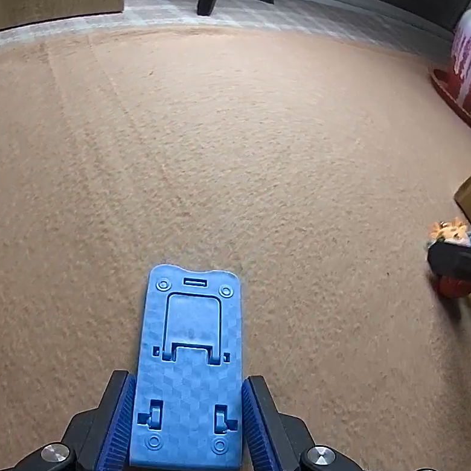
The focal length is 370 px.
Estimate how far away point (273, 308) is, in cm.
15.4
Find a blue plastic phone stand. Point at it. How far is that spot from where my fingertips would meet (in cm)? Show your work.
Where the fingertips would meet: pixel (187, 382), depth ≈ 13.1 cm
Blue plastic phone stand: pixel (191, 366), depth ≈ 12.7 cm
Forward = object depth - fingertip depth = 12.7 - 13.1 = -0.4 cm
Right of the fingertips ≈ 0.1 cm
Down from the fingertips ≈ -0.7 cm
Distance = √(forward² + right² + down²) = √((-0.4)² + 0.1² + (-0.7)²) = 0.8 cm
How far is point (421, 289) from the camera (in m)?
0.178
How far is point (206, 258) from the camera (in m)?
0.160
